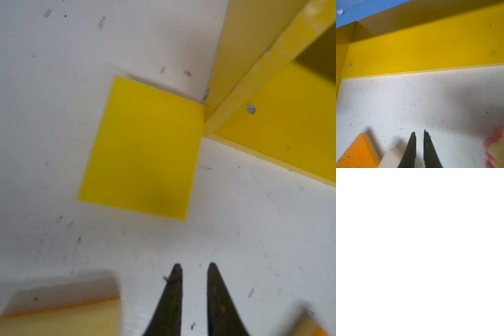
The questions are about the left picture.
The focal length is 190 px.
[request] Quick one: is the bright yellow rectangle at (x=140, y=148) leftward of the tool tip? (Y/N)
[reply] Y
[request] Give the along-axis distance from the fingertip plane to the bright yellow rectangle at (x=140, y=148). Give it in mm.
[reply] 61 mm
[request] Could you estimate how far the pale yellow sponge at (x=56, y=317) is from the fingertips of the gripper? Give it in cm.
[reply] 8 cm
